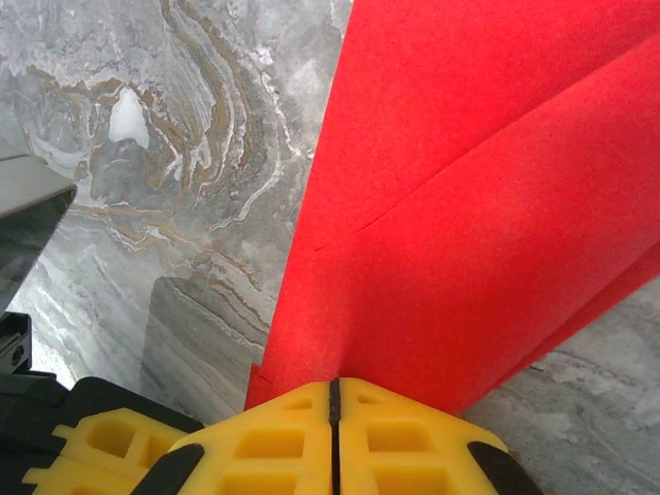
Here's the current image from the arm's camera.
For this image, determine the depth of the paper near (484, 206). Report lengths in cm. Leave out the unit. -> 7.5
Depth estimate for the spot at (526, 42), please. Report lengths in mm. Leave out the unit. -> 69
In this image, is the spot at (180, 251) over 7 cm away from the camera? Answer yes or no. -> Yes.
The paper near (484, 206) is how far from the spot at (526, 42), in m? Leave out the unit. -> 0.029
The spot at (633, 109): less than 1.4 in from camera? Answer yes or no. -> No.
